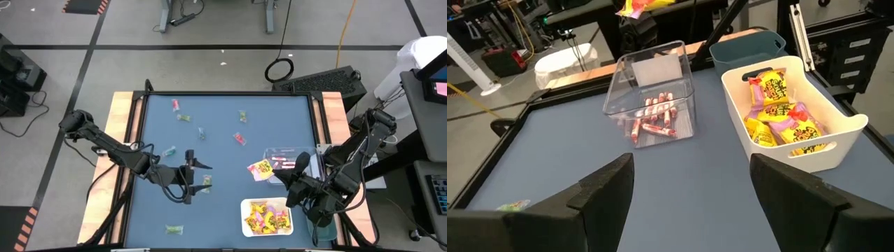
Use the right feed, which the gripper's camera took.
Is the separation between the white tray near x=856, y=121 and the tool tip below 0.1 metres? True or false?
false
